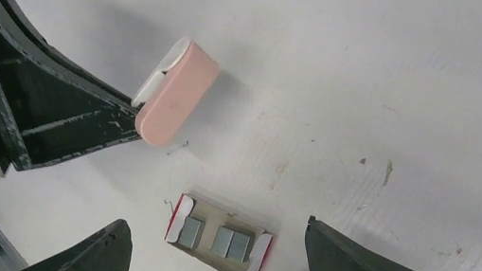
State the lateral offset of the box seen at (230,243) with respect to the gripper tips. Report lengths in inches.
right: 0.3 inches
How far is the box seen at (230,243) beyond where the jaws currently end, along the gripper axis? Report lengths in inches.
1.9 inches
